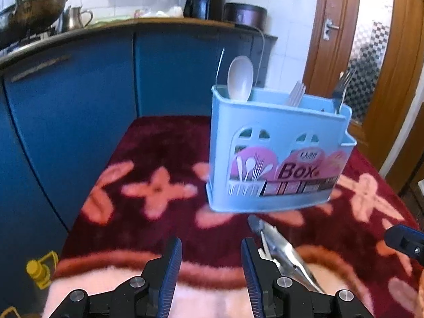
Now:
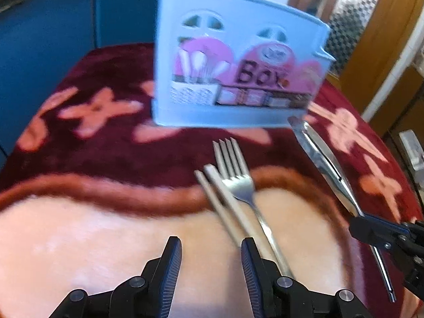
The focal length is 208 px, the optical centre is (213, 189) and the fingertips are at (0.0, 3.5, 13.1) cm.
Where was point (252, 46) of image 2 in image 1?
[291, 151]
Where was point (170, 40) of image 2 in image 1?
[229, 148]
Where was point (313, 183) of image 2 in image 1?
[336, 255]
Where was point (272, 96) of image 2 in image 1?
[306, 184]
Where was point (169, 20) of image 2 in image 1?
[227, 131]
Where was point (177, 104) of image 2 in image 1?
[231, 196]
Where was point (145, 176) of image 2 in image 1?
[209, 258]
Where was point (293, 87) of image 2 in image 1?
[323, 174]
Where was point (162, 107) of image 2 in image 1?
[218, 196]
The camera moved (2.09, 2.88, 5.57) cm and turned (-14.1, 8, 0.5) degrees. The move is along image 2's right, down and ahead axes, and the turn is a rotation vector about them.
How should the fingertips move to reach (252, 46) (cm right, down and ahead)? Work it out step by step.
Match in image 1: (291, 151)
Lens distortion: too large to triangulate
Estimated depth ≈ 14.2 cm
Right of the camera ≈ 3.3 cm
Down from the camera ≈ -11.9 cm
From the fingertips = (right, down, depth) − fingertips = (3.3, -11.9, 14.2) − (0.0, 3.5, 13.1) = (3.3, -15.4, 1.1) cm
Between the fingers? no
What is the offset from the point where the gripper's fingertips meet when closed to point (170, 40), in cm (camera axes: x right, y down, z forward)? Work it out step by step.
Match in image 1: (229, 148)
Lens distortion: too large to triangulate
Estimated depth ≈ 13.1 cm
Right of the camera ≈ -3.4 cm
Down from the camera ≈ -11.7 cm
From the fingertips = (right, down, depth) − fingertips = (-3.4, -11.7, 13.1) − (0.0, 3.5, 13.1) = (-3.4, -15.2, 0.0) cm
Between the fingers? no
